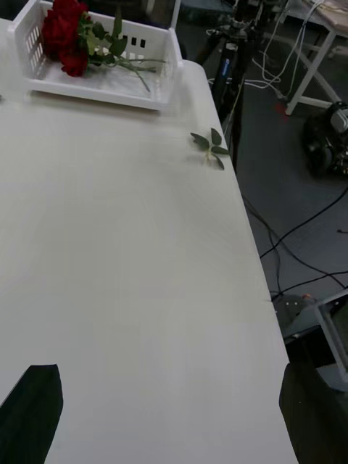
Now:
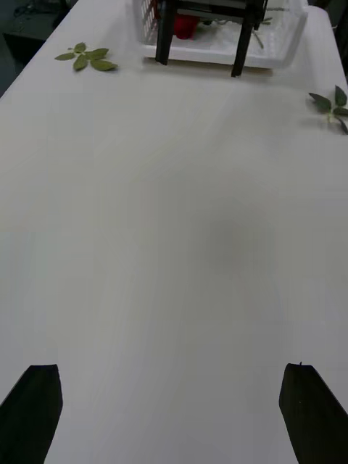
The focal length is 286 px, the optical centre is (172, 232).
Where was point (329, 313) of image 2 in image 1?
[216, 329]
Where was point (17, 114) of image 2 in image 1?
out of view
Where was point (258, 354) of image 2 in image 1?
[154, 380]
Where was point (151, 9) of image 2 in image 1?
[39, 45]
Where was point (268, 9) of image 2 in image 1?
[153, 59]
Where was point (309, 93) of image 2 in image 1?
[191, 133]
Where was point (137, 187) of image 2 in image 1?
[24, 223]
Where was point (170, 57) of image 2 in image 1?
[61, 93]
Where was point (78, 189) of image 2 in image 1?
out of view
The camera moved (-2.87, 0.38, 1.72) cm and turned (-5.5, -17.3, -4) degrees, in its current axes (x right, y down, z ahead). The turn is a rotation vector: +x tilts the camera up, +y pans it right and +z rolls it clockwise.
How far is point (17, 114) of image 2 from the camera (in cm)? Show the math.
In image 1: out of view, so can't triangulate
Depth by eye: about 55.3 cm
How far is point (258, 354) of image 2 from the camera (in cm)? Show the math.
In image 1: (154, 380)
Lens distortion: small
Corrected for the turn = (154, 380) rotated by (5.5, 17.3, 4) degrees = (231, 351)
Disparity in x = 231 - 258 = -27 px
Pixels from centre = 231 - 172 = 59 px
Depth = (focal length * move right - pixels from centre * move ahead) / disparity = (286 * (-2.87) - 59 * 1.72) / (-27) = (-820.82 - 101.48) / (-27) = -922.3 / (-27) = 34.2 cm
